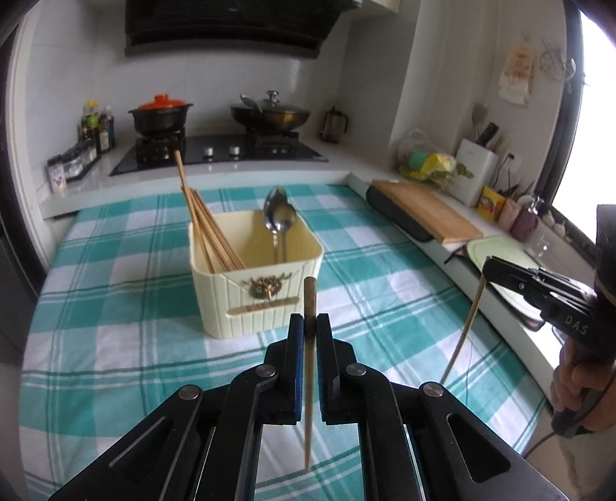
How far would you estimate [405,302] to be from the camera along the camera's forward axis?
440 mm

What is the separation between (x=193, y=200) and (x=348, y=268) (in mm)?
313

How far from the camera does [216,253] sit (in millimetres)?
323

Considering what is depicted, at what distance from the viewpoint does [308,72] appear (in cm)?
103.7

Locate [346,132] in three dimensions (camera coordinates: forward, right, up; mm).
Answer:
(1141, 193, 591)

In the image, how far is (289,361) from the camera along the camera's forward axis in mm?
82

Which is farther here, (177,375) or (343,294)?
(343,294)

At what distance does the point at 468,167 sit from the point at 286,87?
0.919 meters

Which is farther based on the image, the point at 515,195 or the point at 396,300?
the point at 515,195

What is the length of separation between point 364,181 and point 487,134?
0.558 meters

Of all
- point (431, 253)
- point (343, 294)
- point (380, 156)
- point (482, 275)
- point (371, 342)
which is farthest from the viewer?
point (380, 156)

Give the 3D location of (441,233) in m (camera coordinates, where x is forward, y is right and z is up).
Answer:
(0.523, 0.313, 0.040)

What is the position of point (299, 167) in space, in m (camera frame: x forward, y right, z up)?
(0.762, -0.027, 0.263)

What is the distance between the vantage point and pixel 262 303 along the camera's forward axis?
305 millimetres

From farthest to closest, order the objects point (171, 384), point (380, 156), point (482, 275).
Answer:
point (380, 156), point (171, 384), point (482, 275)

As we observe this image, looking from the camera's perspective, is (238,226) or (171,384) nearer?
(171,384)

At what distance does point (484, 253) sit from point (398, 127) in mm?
628

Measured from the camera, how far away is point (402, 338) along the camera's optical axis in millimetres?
369

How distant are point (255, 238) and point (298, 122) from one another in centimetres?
65.9

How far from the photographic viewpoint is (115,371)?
228mm

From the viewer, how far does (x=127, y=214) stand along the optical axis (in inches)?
19.94

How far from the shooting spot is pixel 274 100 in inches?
32.99

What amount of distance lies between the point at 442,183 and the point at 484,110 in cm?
43.0
